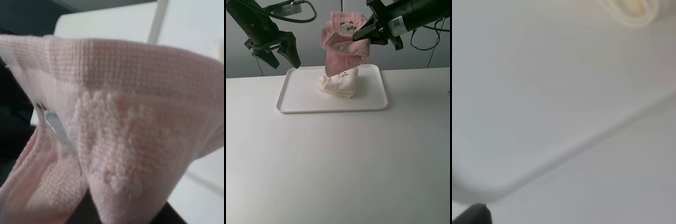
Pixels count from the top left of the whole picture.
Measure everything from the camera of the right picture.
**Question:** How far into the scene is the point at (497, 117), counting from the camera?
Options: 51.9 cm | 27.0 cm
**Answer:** 27.0 cm

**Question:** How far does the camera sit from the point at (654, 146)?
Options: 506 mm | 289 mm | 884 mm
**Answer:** 289 mm

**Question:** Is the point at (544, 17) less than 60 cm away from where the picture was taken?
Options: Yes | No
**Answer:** Yes

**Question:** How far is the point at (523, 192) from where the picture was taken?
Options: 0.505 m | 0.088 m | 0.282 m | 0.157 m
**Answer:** 0.282 m

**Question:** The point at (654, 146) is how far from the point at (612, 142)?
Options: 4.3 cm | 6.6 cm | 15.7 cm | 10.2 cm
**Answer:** 4.3 cm

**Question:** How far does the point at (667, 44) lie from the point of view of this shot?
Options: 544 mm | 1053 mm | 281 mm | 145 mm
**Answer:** 281 mm

